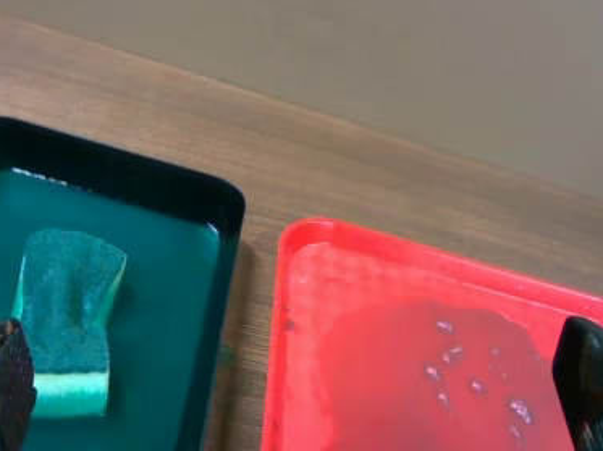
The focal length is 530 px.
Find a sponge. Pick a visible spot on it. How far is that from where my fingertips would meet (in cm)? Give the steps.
Where the fingertips would meet: at (289, 347), depth: about 9.5 cm
Sponge: at (73, 265), depth: about 27.5 cm
Ahead = object depth - fingertip depth = 27.5 - 9.5 = 18.0 cm
Right of the fingertips: about -11.5 cm
Down from the fingertips: about 2.1 cm
Straight-line distance = sqrt(ahead^2 + right^2 + down^2) = sqrt(18.0^2 + (-11.5)^2 + 2.1^2) = 21.5 cm
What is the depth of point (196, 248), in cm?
35.8
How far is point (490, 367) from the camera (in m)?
0.35
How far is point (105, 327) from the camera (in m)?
0.26
